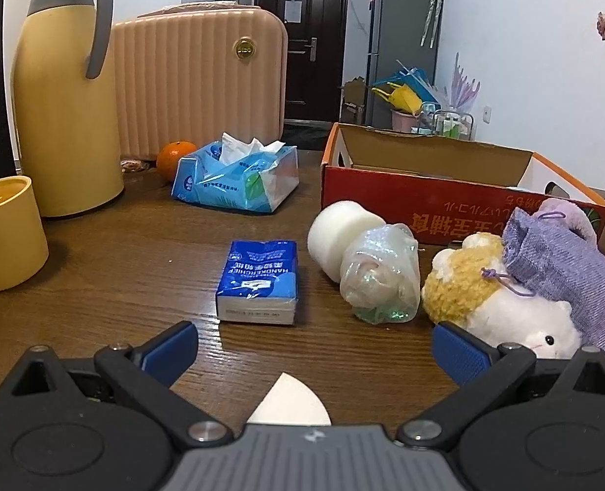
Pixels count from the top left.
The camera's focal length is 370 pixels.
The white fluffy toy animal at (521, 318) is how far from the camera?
~188mm
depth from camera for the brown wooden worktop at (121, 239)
~339mm
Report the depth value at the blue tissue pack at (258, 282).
~243mm
